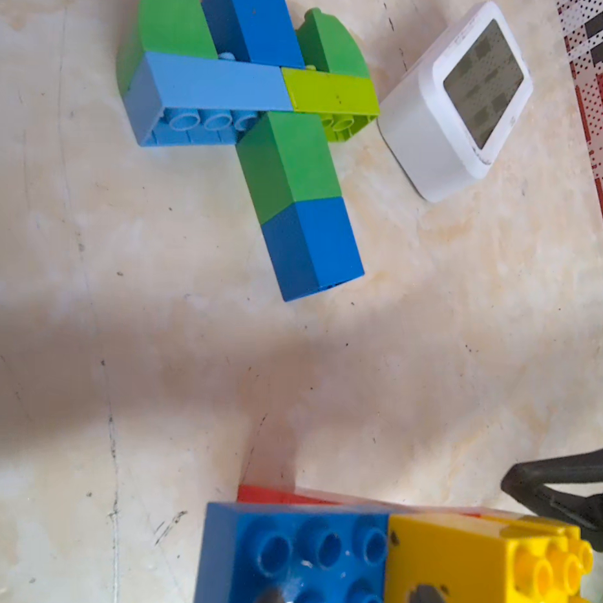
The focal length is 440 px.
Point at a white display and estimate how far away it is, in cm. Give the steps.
Position in the image: (452, 109)
Endpoints: (419, 60), (503, 144)
Apparent size = √((503 - 419)² + (144 - 60)²) = 119 px
Physical size ≈ 7.8 cm
Depth = focal length × physical size / apparent size = 440 × 7.8 / 119 = 28.8 cm
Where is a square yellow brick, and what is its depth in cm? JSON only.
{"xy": [504, 570], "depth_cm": 10.0}
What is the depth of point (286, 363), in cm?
22.5
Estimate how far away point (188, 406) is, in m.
0.190
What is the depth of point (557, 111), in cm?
49.8
